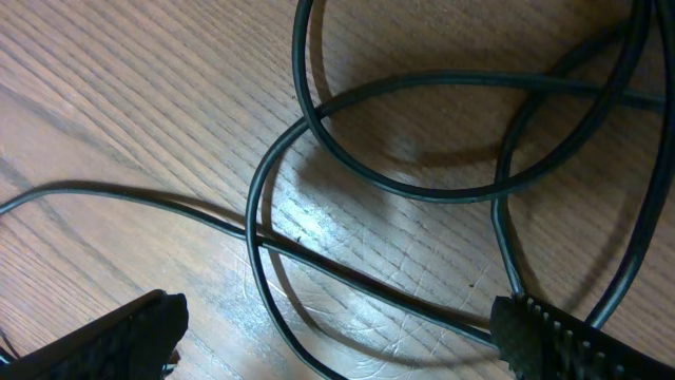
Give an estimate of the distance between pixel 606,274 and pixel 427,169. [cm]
Estimated: 7 centimetres.
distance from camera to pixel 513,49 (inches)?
Roughly 4 inches.
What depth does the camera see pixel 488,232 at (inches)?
The depth is 5 inches.
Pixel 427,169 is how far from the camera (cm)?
Somewhere near 13 centimetres.
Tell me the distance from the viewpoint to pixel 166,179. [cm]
16 centimetres.
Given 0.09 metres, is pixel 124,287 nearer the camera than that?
no
